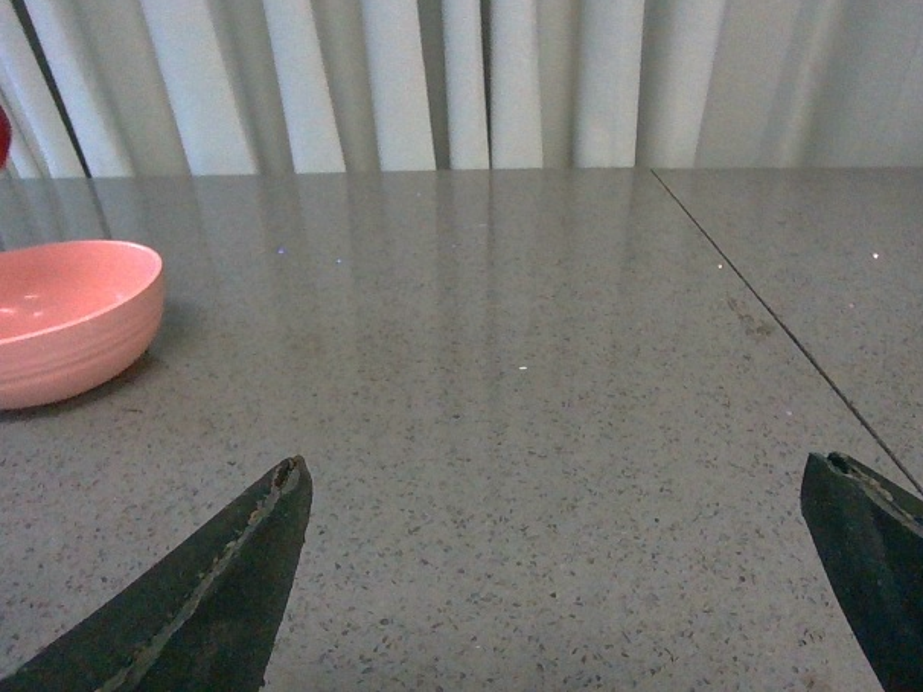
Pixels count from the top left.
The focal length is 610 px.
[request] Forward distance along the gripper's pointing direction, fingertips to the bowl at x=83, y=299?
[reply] 26.8 cm
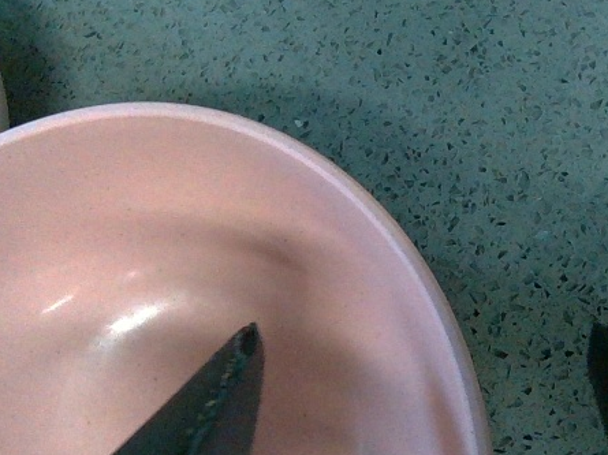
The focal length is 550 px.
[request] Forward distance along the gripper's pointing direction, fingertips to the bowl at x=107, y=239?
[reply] 3.6 cm
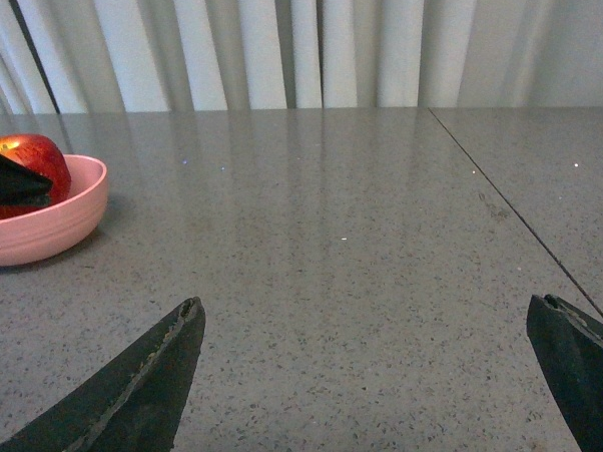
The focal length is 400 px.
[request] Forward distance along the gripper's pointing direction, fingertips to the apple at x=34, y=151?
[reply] 23.8 cm
